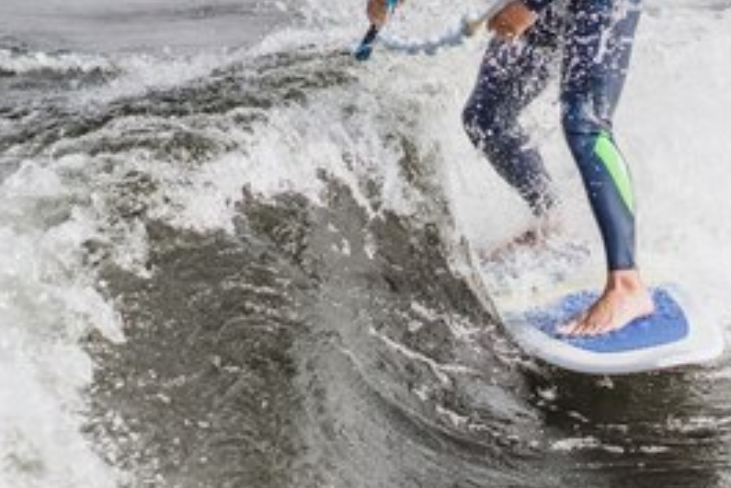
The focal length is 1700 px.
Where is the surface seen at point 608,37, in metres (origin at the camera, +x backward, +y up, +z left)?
(-6.56, 0.81, -0.94)

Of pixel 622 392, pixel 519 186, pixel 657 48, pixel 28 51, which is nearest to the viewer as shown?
pixel 622 392

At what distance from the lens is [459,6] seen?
978 centimetres

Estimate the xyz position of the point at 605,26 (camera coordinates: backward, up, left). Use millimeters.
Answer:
(-6576, 851, -935)

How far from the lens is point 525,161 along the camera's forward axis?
7.08 meters

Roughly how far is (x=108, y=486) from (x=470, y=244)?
341 centimetres

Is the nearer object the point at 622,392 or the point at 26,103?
the point at 622,392

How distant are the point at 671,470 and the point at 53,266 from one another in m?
2.06

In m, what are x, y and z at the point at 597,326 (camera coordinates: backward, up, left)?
(-6.38, -0.31, -0.87)

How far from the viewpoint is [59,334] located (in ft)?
16.7

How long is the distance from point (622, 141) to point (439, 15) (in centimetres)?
186

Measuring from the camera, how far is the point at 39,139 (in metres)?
8.43

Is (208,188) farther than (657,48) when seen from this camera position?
No

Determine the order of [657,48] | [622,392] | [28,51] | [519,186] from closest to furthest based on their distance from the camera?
[622,392] → [519,186] → [657,48] → [28,51]

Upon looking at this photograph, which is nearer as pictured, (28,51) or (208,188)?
(208,188)

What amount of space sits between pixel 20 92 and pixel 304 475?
589cm

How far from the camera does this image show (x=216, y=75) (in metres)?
9.11

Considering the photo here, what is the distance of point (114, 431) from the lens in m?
4.67

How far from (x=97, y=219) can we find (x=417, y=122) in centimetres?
256

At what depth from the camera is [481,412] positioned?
19.1 ft

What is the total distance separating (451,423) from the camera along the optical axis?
5.69 metres

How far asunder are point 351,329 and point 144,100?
3095 mm

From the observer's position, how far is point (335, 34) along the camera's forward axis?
1051 cm
